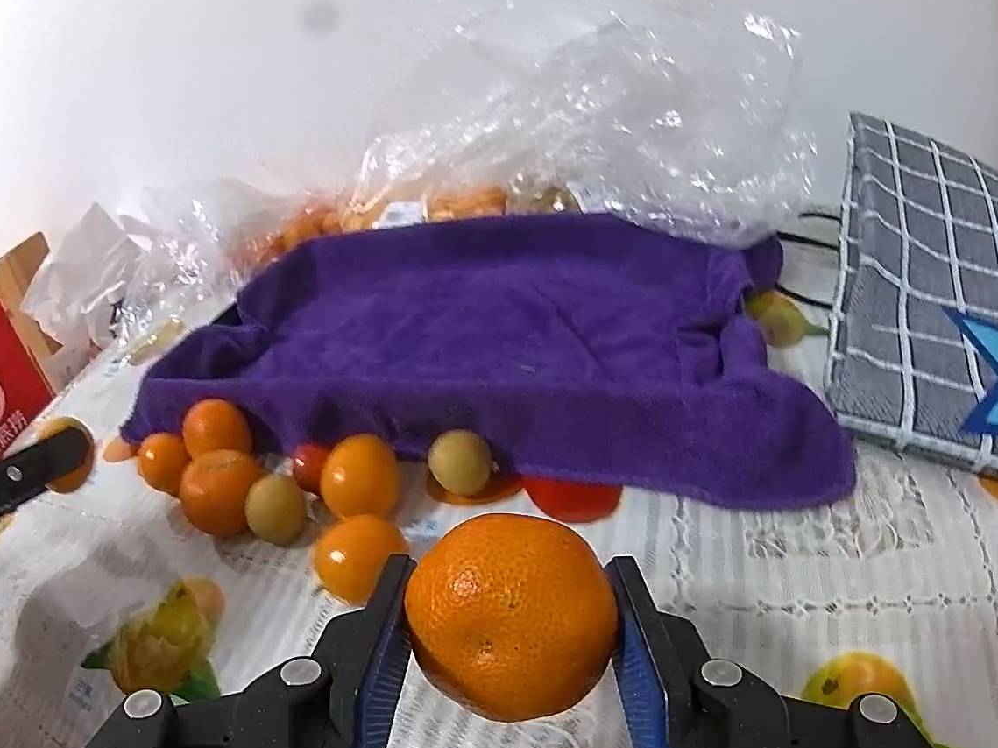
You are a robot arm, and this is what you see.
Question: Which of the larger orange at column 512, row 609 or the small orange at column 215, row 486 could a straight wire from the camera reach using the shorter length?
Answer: the larger orange

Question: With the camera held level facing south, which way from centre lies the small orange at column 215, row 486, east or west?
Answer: east

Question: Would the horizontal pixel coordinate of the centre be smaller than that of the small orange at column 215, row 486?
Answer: no

